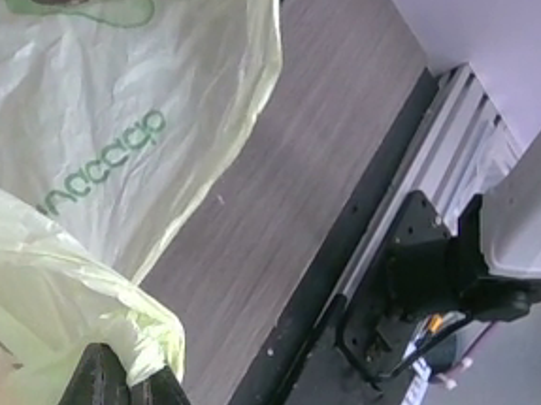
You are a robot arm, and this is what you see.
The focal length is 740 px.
**I'd like the distance from the camera to point (534,268). A rough figure will do. Answer in a sentence.**
The estimated depth of point (534,268) from the camera is 21 inches.

**From this vantage point, how far off is point (472,102)? A rough figure will do. Answer in a sentence.**
From where the picture was taken, point (472,102) is about 34 inches away.

**camera to point (526,355) distance pls
A rough figure will do. Answer in a sentence.**
Looking through the camera, point (526,355) is about 32 inches away.

**What's the z-distance of point (377,349) from the camera? A rough figure will do. Answer in a sentence.**
The z-distance from the camera to point (377,349) is 25 inches.

**What's the distance from my viewpoint to point (462,364)? A rough figure will do. Answer in a sentence.**
Relative to the camera, point (462,364) sits at a depth of 28 inches.

**How far are point (221,255) and point (472,102) from each other? A rough figure will do. Answer in a sentence.**
The distance from point (221,255) to point (472,102) is 17 inches.

**For point (221,255) and point (330,164), which is farther from the camera? Answer in a sentence.**
In terms of distance to the camera, between point (221,255) and point (330,164) the larger belongs to point (330,164).

